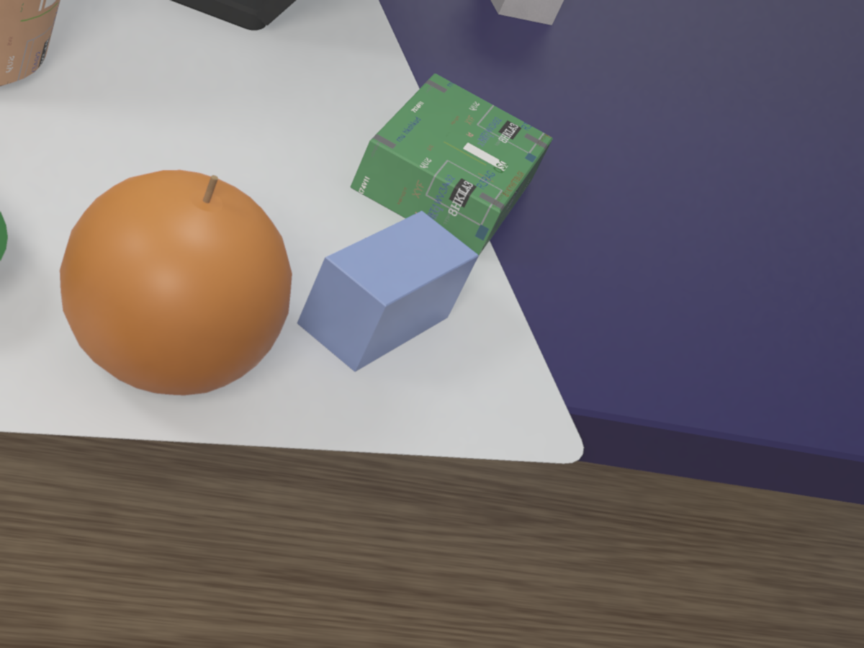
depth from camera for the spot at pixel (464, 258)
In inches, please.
Maybe 24.3 in.

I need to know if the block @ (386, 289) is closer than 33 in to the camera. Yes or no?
Yes.

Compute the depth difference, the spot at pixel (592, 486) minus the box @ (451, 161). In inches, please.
Estimated 40.8 in.

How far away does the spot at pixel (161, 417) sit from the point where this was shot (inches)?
Roughly 21.2 in.

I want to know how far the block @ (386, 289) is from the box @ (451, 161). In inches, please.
It comes to 4.9 in.

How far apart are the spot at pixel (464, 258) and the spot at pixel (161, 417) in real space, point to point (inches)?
About 5.8 in apart.

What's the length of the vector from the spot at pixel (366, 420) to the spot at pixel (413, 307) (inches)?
Straight line: 2.1 in.

